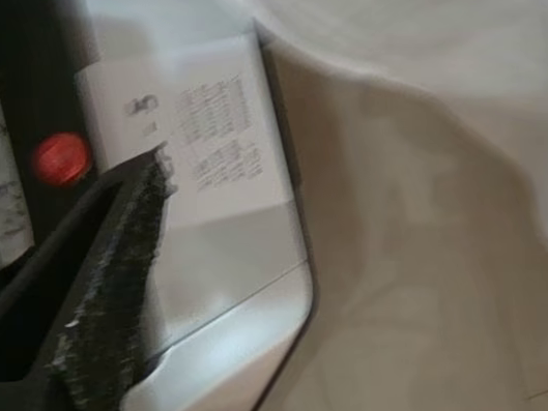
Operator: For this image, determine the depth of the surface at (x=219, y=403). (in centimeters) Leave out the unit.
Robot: 42.5
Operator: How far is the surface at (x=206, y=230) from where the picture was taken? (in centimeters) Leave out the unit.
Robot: 43.3
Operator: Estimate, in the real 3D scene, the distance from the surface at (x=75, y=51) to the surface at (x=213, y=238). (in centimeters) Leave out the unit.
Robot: 14.0
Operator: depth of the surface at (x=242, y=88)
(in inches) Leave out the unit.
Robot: 17.0
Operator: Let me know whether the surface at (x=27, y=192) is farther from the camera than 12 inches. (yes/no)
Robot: yes
